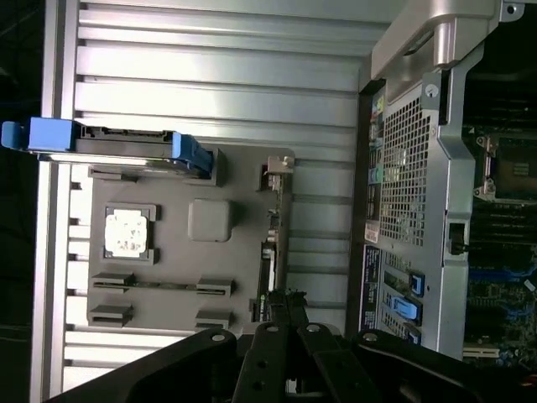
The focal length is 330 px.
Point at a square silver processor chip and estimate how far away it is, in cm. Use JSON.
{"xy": [126, 226], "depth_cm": 34.6}
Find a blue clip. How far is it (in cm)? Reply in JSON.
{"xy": [187, 150], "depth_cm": 21.3}
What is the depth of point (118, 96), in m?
0.365
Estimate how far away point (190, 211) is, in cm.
22.2
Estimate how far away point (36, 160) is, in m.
1.214
